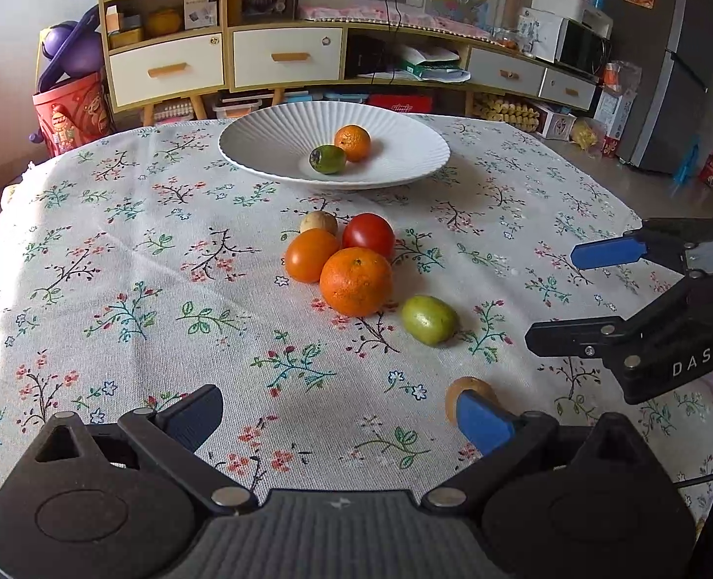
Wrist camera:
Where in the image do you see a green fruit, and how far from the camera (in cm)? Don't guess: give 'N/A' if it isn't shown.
(328, 158), 31 centimetres
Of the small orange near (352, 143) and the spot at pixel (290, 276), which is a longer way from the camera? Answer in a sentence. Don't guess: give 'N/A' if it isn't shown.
As for the small orange near (352, 143) and the spot at pixel (290, 276), the farther away is the small orange near (352, 143).
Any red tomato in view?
yes
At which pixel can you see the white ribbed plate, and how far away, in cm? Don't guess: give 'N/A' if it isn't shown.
(263, 133), 33 centimetres
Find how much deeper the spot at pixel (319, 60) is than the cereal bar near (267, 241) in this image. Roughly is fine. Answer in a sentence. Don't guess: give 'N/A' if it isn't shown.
N/A
